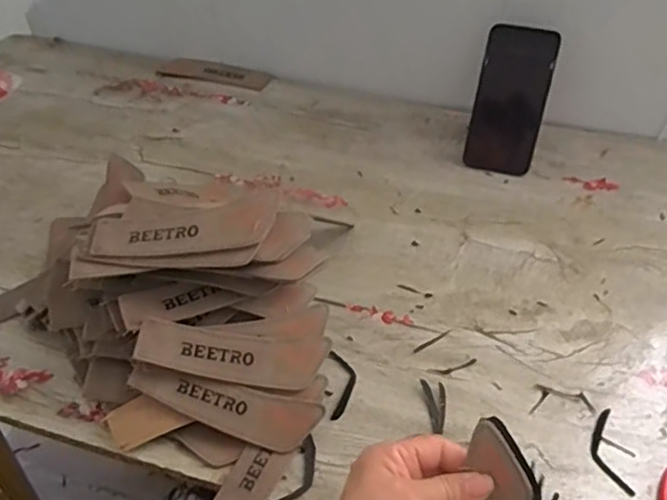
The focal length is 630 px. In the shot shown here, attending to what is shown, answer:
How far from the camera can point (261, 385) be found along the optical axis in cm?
54.7

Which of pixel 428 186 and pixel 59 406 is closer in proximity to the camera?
pixel 59 406

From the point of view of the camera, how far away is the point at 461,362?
0.60m

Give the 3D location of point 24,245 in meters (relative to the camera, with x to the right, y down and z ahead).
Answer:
(-0.354, -0.004, 0.729)

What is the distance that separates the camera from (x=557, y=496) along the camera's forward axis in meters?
0.51

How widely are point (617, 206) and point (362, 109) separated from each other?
1.221 feet

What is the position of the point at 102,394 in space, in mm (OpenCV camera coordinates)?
(-204, 129, 554)

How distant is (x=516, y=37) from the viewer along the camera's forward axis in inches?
30.44

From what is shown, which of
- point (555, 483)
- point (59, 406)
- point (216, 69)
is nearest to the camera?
point (555, 483)

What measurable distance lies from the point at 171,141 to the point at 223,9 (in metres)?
0.37

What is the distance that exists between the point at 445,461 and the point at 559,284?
0.35 meters

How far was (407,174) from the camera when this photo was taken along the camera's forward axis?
0.81m

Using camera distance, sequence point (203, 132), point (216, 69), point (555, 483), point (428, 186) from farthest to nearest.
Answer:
point (216, 69) > point (203, 132) > point (428, 186) > point (555, 483)

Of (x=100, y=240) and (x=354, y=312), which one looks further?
(x=354, y=312)

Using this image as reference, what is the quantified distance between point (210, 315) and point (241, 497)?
0.520 ft

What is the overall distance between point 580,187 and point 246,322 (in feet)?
1.53

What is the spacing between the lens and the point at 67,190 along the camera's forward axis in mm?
800

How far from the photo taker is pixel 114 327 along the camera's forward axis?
0.56 metres

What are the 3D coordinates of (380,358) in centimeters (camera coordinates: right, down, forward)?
(4.6, 10.7, 60.9)

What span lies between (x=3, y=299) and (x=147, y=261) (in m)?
0.24

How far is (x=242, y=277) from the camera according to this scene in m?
0.55

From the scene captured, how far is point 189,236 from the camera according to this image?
0.53 meters

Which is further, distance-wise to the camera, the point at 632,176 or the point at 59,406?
the point at 632,176
